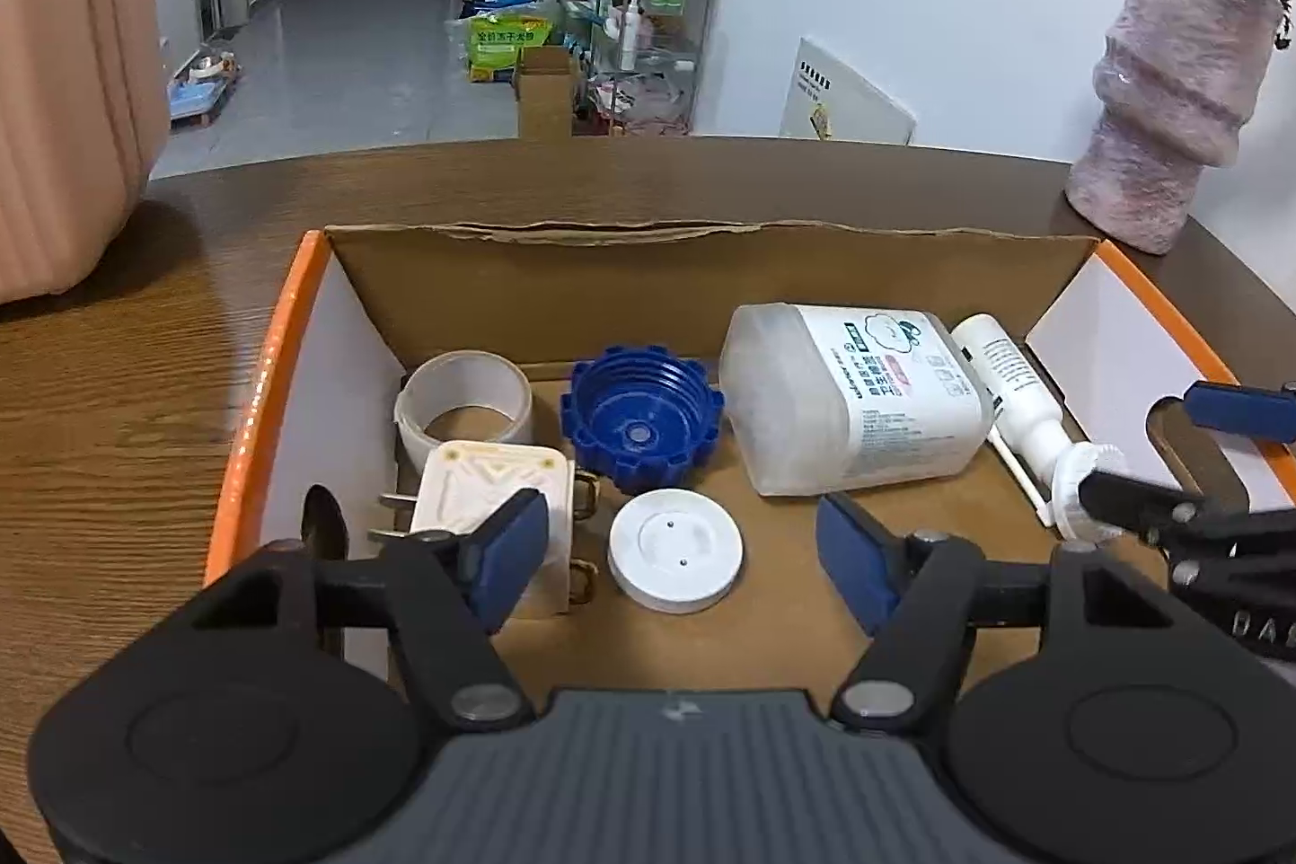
Comparing how far the cardboard box at (545, 83) and the vase are from the camera, the nearer is the vase.
The true width of the blue lid is 51 mm.
The distance separating the vase at (1179, 75) and the cardboard box at (545, 83) is roughly 1759 mm.
The range from the camera to the blue lid is 226 mm.
